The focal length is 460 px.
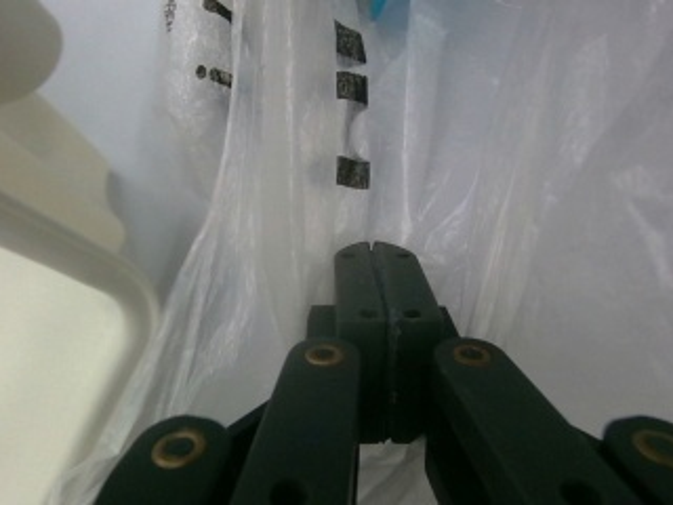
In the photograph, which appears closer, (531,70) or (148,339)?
(148,339)

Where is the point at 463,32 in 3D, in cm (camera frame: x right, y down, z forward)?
(4.0, -6.8, 14.2)

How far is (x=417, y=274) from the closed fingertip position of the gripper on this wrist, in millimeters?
23

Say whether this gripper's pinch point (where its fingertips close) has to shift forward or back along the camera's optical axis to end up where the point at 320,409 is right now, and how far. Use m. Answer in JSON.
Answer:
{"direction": "back", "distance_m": 0.053}

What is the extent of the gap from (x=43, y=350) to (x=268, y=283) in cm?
6.7

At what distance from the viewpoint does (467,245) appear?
0.125 metres

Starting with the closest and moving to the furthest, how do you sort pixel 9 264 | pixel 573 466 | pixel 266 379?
pixel 573 466 < pixel 266 379 < pixel 9 264

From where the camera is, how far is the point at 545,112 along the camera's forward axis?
141 mm

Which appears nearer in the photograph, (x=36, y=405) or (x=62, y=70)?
(x=36, y=405)

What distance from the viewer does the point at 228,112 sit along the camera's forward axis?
0.390ft

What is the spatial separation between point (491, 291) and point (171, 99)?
9.9 cm

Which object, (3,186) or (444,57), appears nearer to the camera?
(3,186)

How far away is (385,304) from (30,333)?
0.329 ft

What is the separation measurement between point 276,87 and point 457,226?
2.40 inches

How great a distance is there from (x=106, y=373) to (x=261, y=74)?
8.5 centimetres

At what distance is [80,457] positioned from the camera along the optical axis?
102 mm

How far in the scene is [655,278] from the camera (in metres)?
0.127

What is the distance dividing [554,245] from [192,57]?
112mm

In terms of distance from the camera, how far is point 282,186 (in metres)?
0.114

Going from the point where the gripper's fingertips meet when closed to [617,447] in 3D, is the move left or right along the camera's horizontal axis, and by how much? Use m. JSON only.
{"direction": "right", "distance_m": 0.026}

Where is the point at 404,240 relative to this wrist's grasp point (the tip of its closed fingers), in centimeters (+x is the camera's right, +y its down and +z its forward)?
(1.0, -1.1, 0.6)

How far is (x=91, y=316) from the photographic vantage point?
0.402ft

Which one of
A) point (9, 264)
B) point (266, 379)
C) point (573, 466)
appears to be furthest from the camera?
point (9, 264)

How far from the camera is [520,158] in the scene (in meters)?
0.136

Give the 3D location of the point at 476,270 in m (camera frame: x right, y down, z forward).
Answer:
(0.038, 0.005, 0.124)

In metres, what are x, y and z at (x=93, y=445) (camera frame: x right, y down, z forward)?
(-0.053, 0.042, 0.098)

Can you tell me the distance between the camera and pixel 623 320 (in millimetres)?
122
